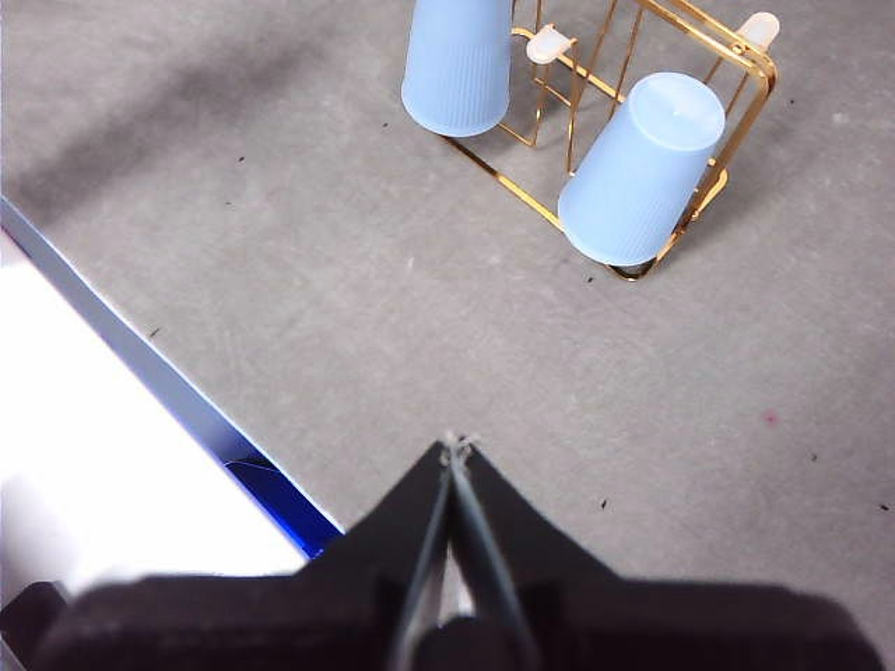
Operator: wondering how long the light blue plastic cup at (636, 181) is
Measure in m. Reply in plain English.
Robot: 0.125 m or so.
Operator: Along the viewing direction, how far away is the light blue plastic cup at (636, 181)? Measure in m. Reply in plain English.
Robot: Roughly 0.366 m from the viewpoint.
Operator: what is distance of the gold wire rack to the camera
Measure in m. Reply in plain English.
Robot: It's 0.337 m away.
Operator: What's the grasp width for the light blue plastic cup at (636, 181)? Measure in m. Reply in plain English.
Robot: About 0.067 m across.
